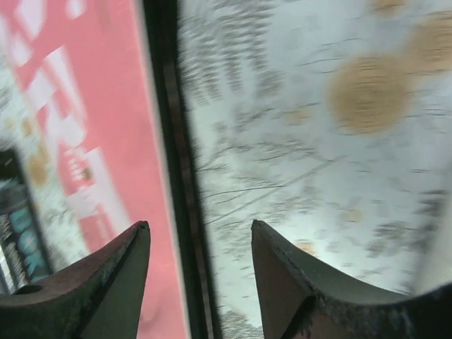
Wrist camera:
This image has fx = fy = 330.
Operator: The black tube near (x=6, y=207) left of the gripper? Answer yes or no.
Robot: Yes.
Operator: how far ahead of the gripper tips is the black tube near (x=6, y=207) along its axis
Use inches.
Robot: 6 inches.
